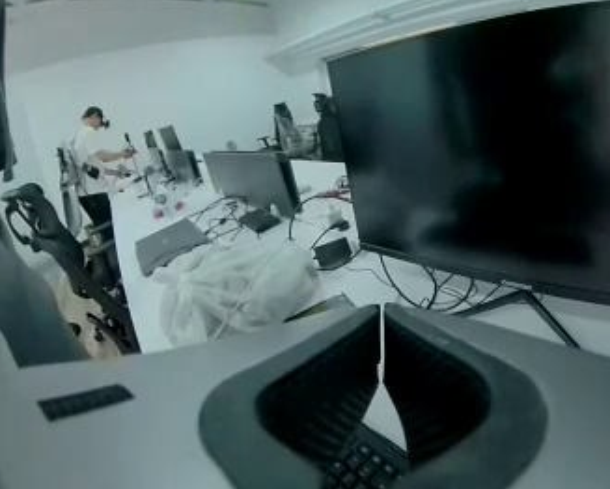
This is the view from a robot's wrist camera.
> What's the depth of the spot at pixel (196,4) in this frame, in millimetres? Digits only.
3137
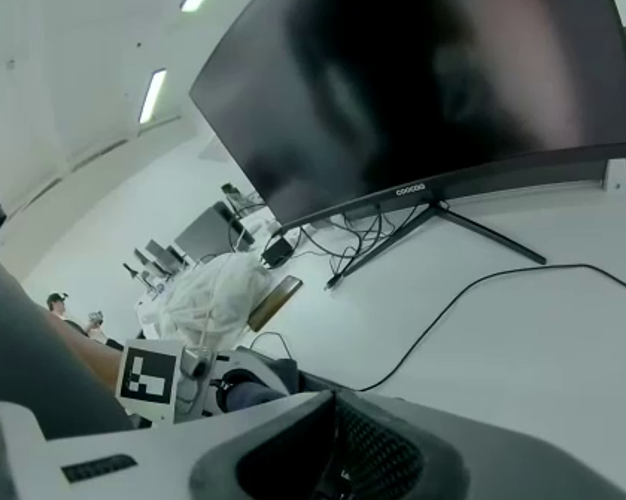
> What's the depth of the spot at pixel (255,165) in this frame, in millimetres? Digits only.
436
